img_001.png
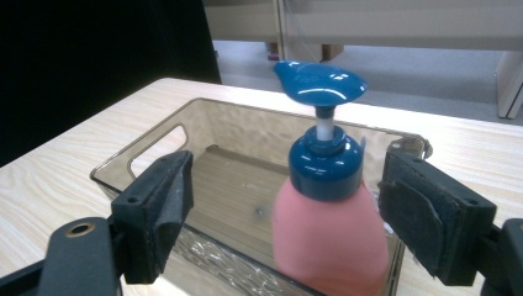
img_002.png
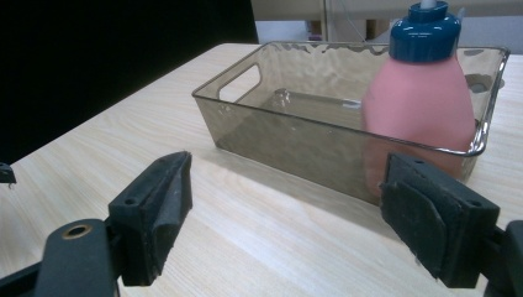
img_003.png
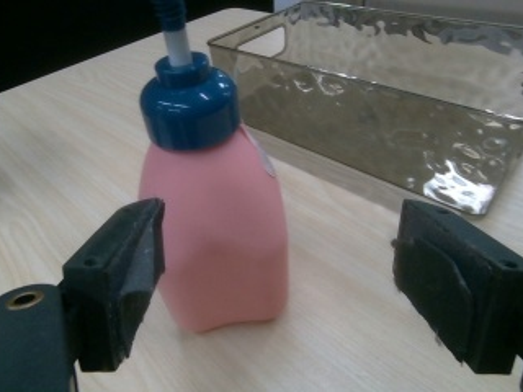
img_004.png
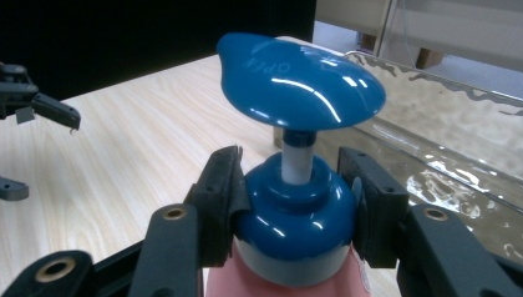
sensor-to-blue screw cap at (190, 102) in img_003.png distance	12.5 cm
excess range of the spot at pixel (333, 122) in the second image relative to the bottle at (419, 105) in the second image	16.3 cm
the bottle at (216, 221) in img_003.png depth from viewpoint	14.4 cm
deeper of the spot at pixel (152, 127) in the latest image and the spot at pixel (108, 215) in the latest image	the spot at pixel (152, 127) in the latest image
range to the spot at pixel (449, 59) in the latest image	216.1 cm
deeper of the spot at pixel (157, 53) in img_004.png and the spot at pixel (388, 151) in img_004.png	the spot at pixel (157, 53) in img_004.png
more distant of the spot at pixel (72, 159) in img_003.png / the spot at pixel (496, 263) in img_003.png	the spot at pixel (72, 159) in img_003.png
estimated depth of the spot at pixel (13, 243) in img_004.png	23.5 cm
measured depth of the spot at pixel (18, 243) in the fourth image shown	23.5 cm
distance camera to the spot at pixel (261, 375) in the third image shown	18.1 cm
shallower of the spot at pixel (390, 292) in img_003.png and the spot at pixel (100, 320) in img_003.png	the spot at pixel (100, 320) in img_003.png
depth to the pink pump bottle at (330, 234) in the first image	13.4 cm
